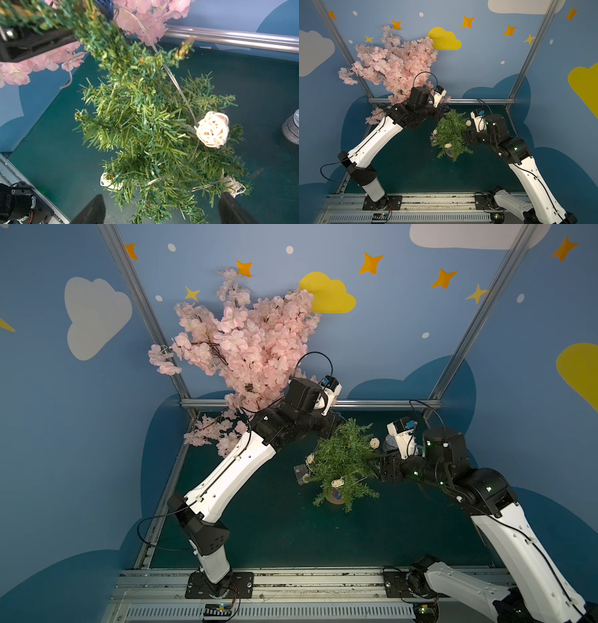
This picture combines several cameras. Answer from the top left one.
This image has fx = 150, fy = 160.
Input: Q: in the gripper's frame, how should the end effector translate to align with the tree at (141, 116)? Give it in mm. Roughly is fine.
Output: Left by 18 mm and up by 25 mm.
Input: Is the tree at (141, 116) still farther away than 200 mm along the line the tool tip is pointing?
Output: Nope.
